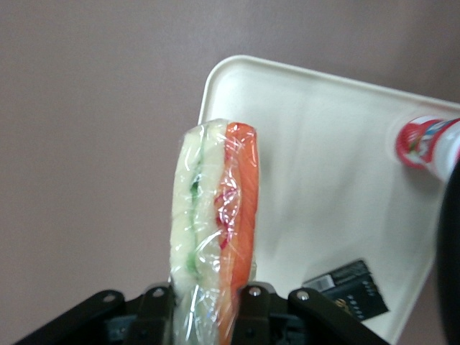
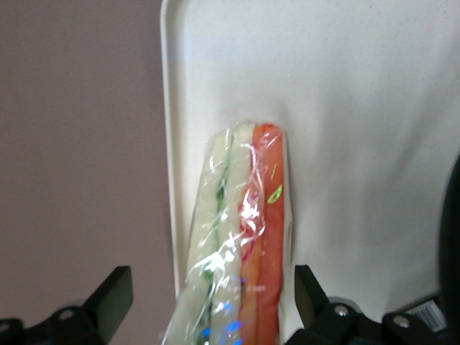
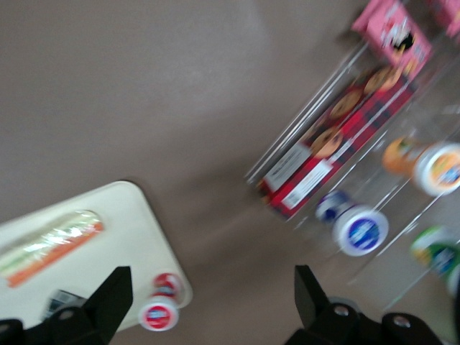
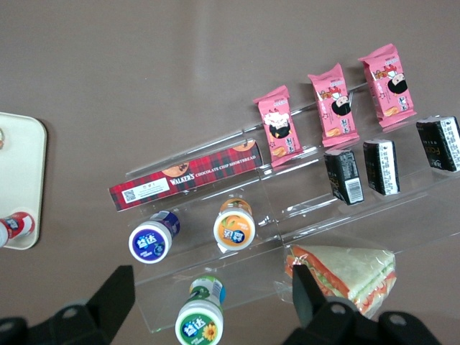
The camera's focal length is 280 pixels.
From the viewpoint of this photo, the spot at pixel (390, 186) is 38 cm away.
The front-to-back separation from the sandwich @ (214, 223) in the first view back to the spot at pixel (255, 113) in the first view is 14 cm.
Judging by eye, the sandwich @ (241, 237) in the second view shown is 15 cm from the camera.
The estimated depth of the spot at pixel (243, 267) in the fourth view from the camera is 54 cm.
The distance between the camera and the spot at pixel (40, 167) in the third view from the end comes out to 21 cm.
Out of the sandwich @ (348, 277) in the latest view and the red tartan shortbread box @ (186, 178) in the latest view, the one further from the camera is the red tartan shortbread box.
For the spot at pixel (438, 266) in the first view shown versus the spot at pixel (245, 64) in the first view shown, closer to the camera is the spot at pixel (438, 266) in the first view shown.
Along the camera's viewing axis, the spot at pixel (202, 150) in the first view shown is 15 cm out.
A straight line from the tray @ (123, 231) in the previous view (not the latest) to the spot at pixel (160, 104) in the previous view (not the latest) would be 23 cm long.
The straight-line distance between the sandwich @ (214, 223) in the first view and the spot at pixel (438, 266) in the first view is 12 cm.
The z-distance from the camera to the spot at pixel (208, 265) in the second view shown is 15 cm.
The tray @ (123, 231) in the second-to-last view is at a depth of 48 cm.
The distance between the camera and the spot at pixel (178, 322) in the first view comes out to 11 cm.
